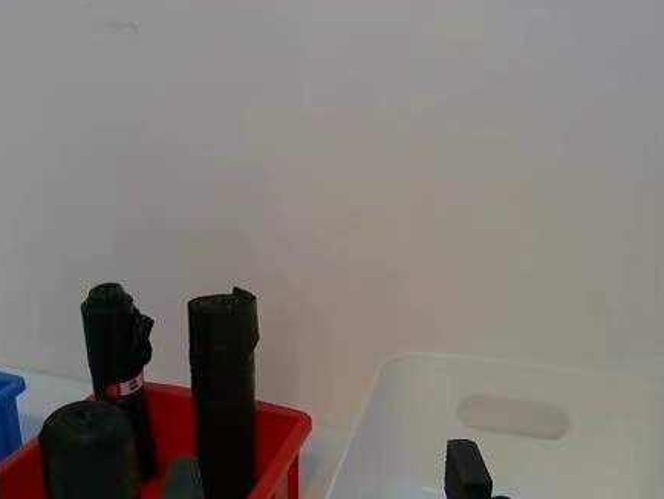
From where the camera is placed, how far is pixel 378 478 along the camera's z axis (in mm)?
440

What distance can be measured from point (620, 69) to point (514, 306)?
0.620 ft

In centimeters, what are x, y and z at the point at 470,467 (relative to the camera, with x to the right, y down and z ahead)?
(3.6, 5.7, 15.6)

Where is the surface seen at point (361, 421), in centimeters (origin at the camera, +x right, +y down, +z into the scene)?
(1.8, 10.7, 37.2)

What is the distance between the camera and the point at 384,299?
0.518m

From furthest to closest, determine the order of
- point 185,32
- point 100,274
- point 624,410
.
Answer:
point 100,274 > point 185,32 > point 624,410

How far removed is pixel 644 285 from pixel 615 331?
4.2 centimetres

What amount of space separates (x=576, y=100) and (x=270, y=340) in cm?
32.2

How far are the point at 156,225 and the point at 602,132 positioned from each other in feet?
1.240

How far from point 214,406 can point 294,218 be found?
179 millimetres

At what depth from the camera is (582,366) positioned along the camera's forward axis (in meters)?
0.490

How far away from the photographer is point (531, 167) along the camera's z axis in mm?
460

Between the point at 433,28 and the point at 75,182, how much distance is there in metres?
0.351

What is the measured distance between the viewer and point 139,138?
1.762ft

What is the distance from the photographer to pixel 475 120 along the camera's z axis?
0.462 m

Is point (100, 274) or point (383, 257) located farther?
point (100, 274)

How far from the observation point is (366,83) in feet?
1.561

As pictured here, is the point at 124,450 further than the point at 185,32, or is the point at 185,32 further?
the point at 185,32

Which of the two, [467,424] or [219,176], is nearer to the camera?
[467,424]

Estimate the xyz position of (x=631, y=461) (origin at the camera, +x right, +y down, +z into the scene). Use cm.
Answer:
(20.9, 14.8, 41.9)

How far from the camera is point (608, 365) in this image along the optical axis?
0.485 m

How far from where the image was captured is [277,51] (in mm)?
487

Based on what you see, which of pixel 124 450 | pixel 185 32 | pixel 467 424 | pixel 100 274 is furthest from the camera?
pixel 100 274
